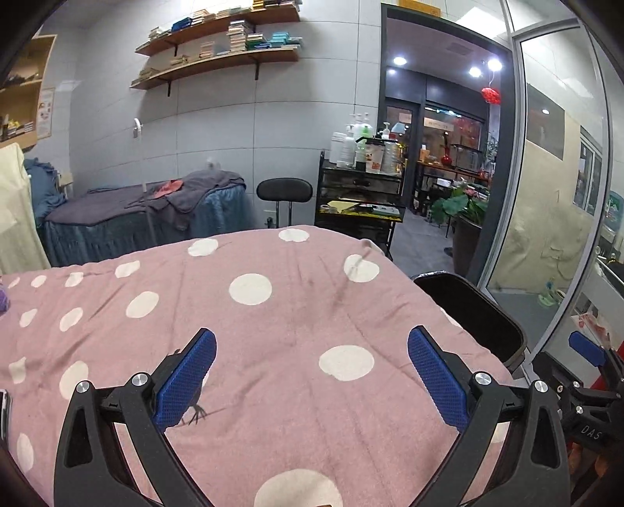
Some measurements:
Q: If I'm looking through this camera, how far away is the black stool located at (x=285, y=195) in cm? Roughly is fine. Leave out the unit.
A: 125
Q: What is the direct line distance between the surface at (x=221, y=319) and the black stool located at (x=285, y=195) in cm? Roughly is fine. Leave out the unit.
A: 103
Q: which one is more distant the surface at (x=399, y=181) or the surface at (x=221, y=319)
A: surface at (x=399, y=181)
Q: Distance of the surface at (x=335, y=280) from the lens in cm? Roughly is fine. Leave out the unit.
A: 40
Q: Is the surface at (x=418, y=133) at less than 800 cm from the camera?
A: Yes
Q: From where the camera is, is the surface at (x=290, y=165) the more distant one compared to the surface at (x=423, y=143)?
A: No
Q: The surface at (x=275, y=311) is how far from the camera in cm? Roughly is fine. Leave out the unit.
A: 35
